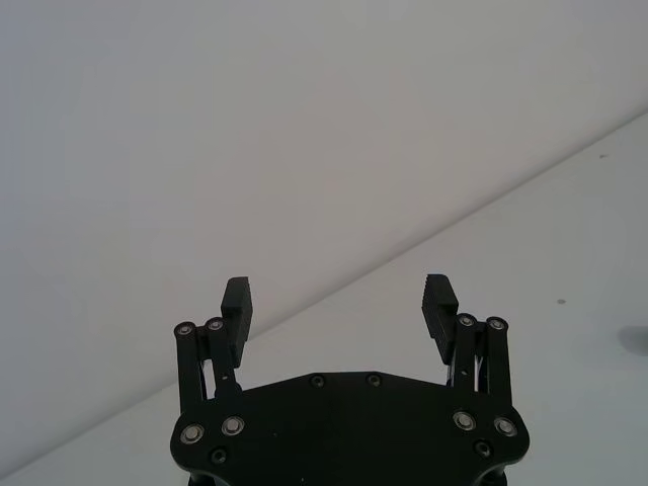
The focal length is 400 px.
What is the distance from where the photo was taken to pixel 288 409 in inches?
4.15

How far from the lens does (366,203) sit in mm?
371

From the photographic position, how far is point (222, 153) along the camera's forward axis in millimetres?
298

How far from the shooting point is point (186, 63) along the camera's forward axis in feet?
0.857

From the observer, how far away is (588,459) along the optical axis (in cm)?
22.9

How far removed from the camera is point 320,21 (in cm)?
28.4

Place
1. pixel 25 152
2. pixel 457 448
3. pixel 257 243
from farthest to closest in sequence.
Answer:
pixel 257 243 → pixel 25 152 → pixel 457 448

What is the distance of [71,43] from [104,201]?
0.336 ft

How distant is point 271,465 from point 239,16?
0.884 ft

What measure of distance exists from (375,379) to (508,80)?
1.199 feet

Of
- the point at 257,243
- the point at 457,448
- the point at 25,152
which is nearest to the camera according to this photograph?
the point at 457,448

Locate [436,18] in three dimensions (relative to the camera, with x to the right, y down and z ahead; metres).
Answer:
(0.092, -0.183, 0.320)

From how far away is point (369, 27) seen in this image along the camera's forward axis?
0.986ft

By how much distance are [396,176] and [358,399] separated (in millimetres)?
289

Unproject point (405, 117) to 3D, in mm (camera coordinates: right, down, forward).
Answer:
(72, -111, 347)

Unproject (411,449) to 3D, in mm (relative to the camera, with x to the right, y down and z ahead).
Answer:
(21, 49, 95)

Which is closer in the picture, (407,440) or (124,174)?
(407,440)

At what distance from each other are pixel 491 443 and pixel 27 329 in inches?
13.51

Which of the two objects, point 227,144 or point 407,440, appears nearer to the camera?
point 407,440

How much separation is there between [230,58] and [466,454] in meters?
0.268

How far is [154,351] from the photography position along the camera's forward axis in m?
0.361

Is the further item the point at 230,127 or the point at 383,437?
the point at 230,127

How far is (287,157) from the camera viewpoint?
0.319 m
